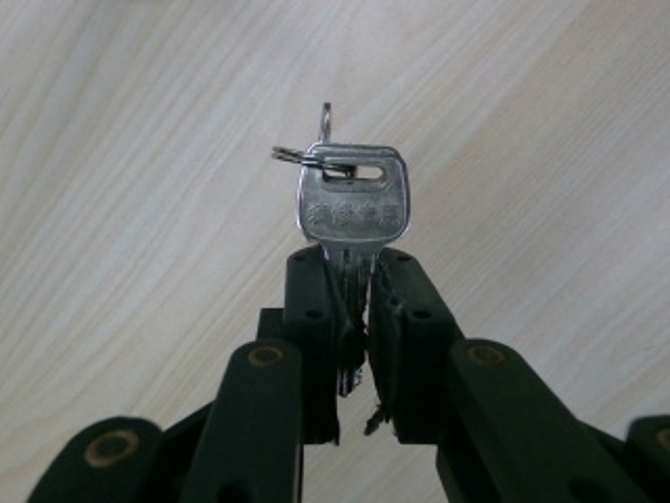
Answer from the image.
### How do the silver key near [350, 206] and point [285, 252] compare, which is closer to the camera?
the silver key near [350, 206]

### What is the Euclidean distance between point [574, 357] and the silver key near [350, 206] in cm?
~17.5 centimeters

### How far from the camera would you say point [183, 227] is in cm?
~22.3 centimeters

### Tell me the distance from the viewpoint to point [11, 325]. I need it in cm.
~23.0 centimeters

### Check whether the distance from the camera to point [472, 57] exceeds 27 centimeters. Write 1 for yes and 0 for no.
0

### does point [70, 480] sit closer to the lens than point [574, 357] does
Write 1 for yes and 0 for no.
1

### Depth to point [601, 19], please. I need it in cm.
~20.9 centimeters

